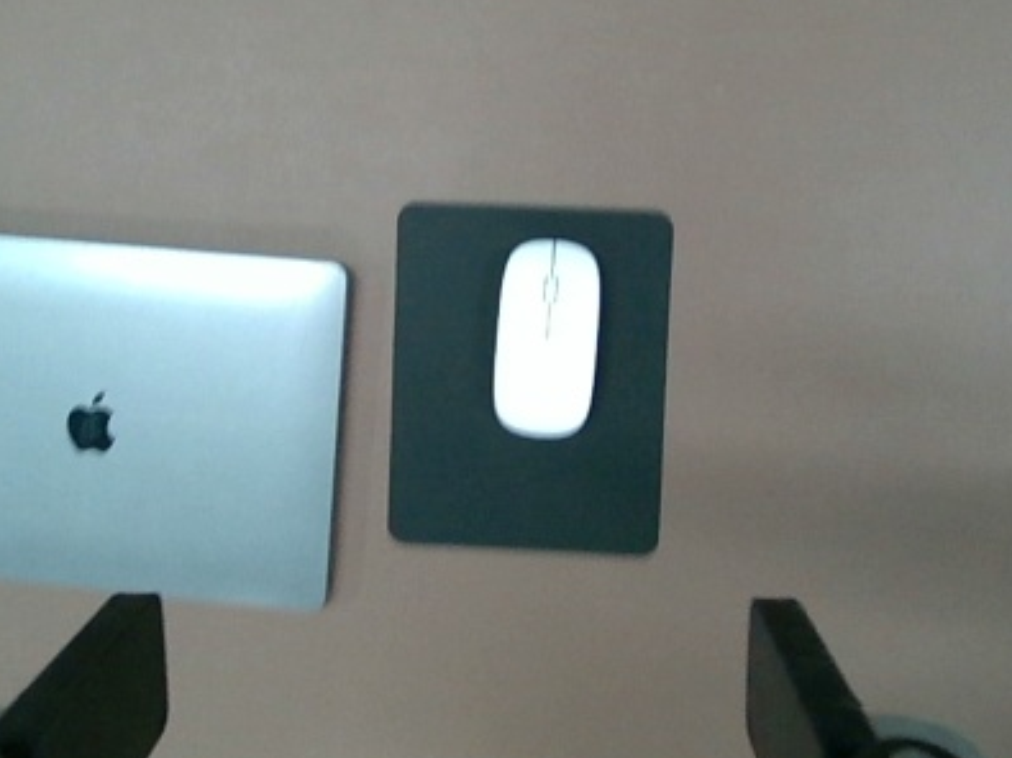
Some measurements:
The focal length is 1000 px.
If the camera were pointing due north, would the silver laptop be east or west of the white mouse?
West

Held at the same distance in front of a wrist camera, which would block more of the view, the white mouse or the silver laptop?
The silver laptop

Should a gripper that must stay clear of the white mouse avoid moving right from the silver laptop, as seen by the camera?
Yes

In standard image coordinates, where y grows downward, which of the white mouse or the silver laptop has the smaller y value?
The white mouse

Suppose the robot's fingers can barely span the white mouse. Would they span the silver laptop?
No

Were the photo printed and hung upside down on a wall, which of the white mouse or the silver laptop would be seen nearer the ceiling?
The silver laptop

